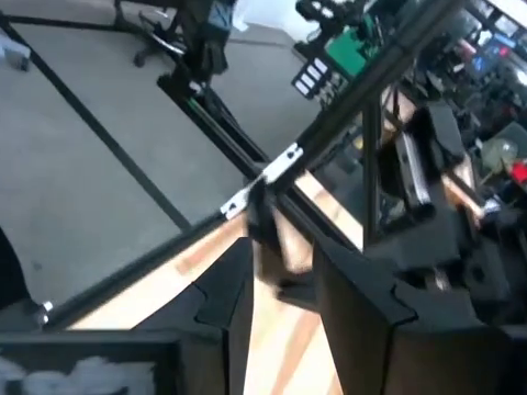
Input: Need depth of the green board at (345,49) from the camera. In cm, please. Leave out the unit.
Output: 161.0
